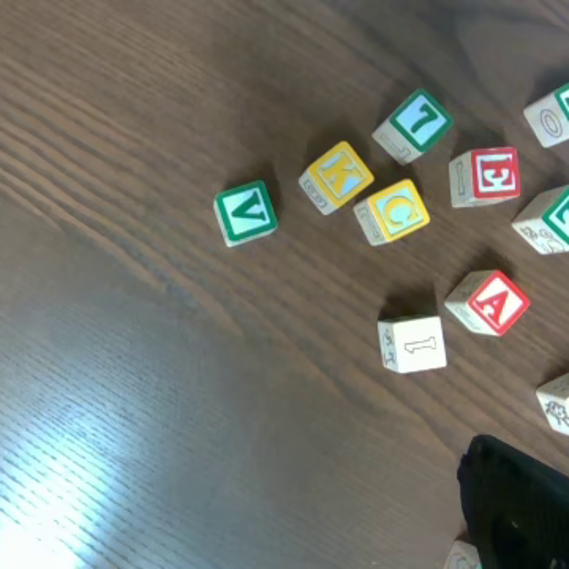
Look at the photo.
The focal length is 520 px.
Should you shift left or right to be lined up with the pale block at pixel (411, 337)?
=> right
Along the approach direction, how far must the gripper still advance to reach the pale block at pixel (411, 337)? (in millimeters)
=> about 188 mm
Estimate the straight-line distance from the gripper tips to the green-marked cube at pixel (245, 215). (in millimeters)
=> about 221 mm
